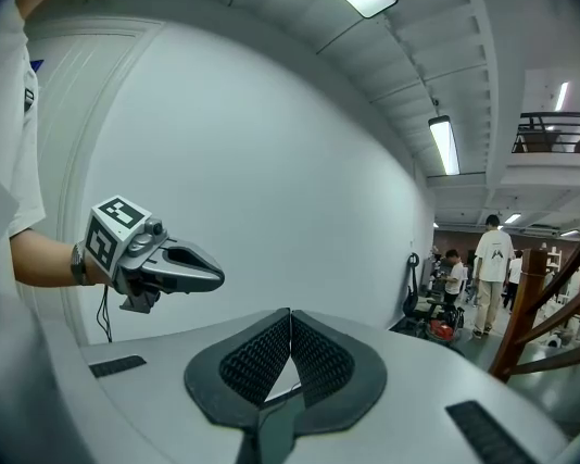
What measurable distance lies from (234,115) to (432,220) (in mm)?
4352

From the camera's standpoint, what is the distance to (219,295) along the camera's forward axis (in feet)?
2.176

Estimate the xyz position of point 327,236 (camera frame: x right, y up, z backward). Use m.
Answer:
(0.235, -0.028, -1.014)

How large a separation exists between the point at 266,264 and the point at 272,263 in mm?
30

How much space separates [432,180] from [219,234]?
12.504 ft

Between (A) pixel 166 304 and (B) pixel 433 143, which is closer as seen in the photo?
(A) pixel 166 304

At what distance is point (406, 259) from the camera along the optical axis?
6.531 feet

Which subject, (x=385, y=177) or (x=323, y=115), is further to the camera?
(x=385, y=177)

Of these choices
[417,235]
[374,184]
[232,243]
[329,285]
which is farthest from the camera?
[417,235]

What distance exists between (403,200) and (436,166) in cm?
141.4

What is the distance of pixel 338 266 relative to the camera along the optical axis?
1103 mm

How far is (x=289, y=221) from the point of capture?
0.845 metres

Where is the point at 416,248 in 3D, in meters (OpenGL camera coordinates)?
(2.070, -0.277, -2.291)

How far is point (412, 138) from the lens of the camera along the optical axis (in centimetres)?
169.6

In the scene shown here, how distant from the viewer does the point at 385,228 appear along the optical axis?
4.883 feet

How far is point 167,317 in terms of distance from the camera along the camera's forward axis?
1.759 feet

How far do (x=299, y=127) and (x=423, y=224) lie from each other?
2.906 m

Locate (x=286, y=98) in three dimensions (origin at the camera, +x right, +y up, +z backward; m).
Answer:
(-0.023, 0.752, -0.768)

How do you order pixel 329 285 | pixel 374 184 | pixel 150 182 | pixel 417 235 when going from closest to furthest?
pixel 150 182, pixel 329 285, pixel 374 184, pixel 417 235

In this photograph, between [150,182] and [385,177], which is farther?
[385,177]

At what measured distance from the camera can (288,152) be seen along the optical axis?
0.808 meters

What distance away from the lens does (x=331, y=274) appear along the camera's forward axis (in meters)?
1.069

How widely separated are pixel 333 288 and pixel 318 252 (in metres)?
0.321
